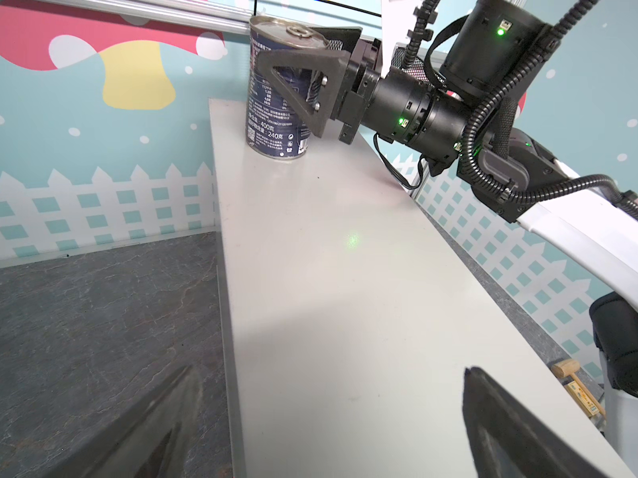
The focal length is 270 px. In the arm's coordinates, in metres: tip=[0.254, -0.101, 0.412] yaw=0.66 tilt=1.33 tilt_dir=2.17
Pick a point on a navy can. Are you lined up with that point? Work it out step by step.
Navy can: at (272, 124)
Where the gripper would land, going straight down: (300, 434)
Error right in the picture ≈ -0.051 m
Error up in the picture ≈ 0.234 m
Picture right, in the arm's axes = (cos(yaw), sin(yaw)) = (cos(0.66), sin(0.66)) = (0.790, 0.613)
Picture up, in the arm's axes = (-sin(yaw), cos(yaw)) = (-0.613, 0.790)
Move = error right · picture right + error up · picture up = -0.051 · (0.790, 0.613) + 0.234 · (-0.613, 0.790) = (-0.184, 0.154) m
Goal = tip + move = (0.254, -0.101) + (-0.184, 0.154) = (0.070, 0.053) m
Length of the move = √((-0.184)² + 0.154²) = 0.240 m
Lined up (within 0.02 m)? 0.240 ≥ 0.02, so no
